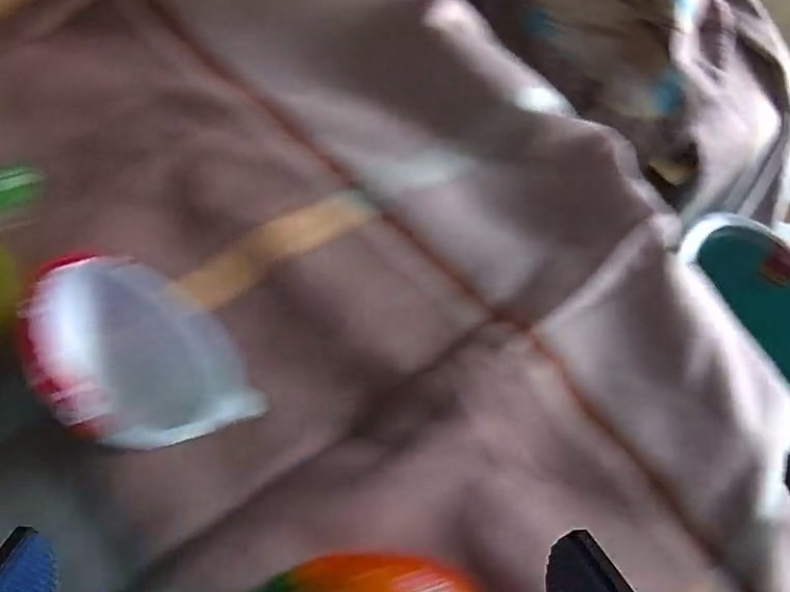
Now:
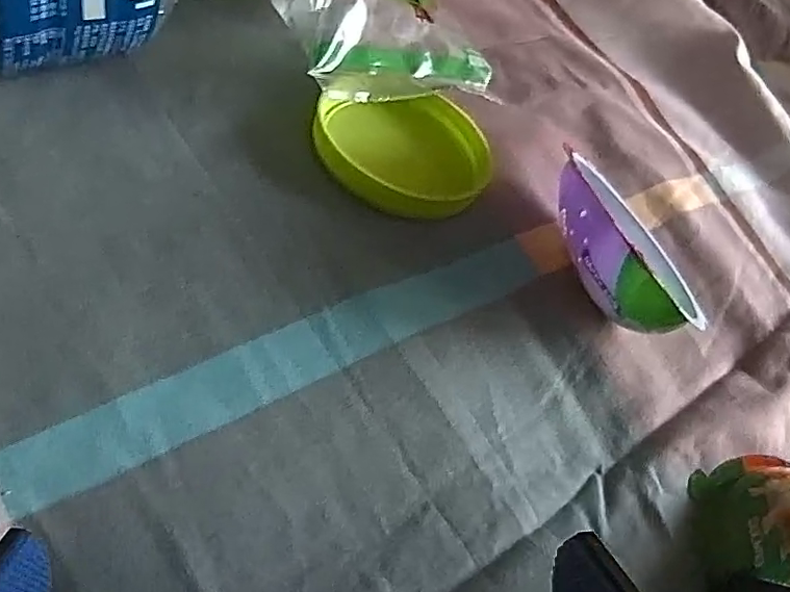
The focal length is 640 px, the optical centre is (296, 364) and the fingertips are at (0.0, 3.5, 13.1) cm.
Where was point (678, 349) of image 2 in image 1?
[229, 442]
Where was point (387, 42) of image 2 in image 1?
out of view
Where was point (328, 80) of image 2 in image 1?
out of view
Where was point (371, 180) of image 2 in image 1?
out of view
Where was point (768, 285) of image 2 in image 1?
[427, 309]
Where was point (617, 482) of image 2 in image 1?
out of view
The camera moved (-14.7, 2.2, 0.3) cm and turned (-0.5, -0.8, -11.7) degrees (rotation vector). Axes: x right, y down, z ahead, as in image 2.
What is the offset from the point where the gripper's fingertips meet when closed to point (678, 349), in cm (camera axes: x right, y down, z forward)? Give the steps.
Same point in image 1: (229, 442)
Lens distortion: too large to triangulate
Depth ≈ 18.5 cm
Right of the camera ≈ 12.6 cm
Down from the camera ≈ -0.5 cm
From the fingertips = (right, down, depth) - fingertips = (12.6, -0.5, 18.5) - (0.0, 3.5, 13.1) = (12.6, -4.0, 5.4) cm
If I closed now, would that point be between the fingertips? no
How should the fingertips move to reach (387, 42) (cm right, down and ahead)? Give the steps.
Same point in image 1: out of view, so can't triangulate
Depth ≈ 17.9 cm
Right of the camera ≈ 2.8 cm
Down from the camera ≈ -10.0 cm
From the fingertips = (right, down, depth) - fingertips = (2.8, -10.0, 17.9) - (0.0, 3.5, 13.1) = (2.8, -13.5, 4.8) cm
If I closed now, would that point be between the fingertips? no
